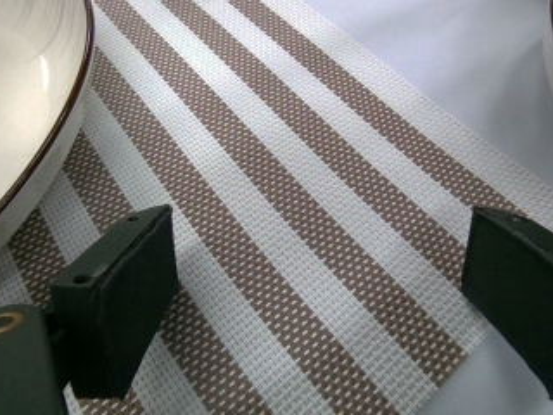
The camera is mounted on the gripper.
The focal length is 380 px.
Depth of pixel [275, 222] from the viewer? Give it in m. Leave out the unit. 0.110
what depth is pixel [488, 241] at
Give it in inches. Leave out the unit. 3.1
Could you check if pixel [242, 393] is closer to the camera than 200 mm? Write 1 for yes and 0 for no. 1
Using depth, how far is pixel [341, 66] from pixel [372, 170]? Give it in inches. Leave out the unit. 1.9
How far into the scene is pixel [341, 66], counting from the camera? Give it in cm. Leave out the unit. 14.1
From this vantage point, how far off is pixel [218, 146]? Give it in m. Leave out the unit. 0.124
